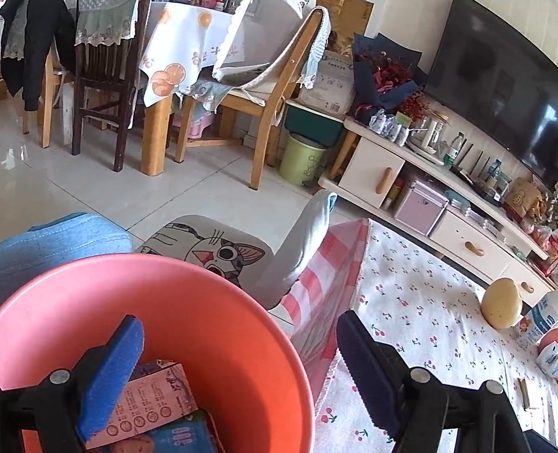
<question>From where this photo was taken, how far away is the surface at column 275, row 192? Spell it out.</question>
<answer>Fifty-six inches.</answer>
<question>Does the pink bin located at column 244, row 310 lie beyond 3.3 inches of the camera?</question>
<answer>Yes.</answer>
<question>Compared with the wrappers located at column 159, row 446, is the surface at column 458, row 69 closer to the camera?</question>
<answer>No.</answer>
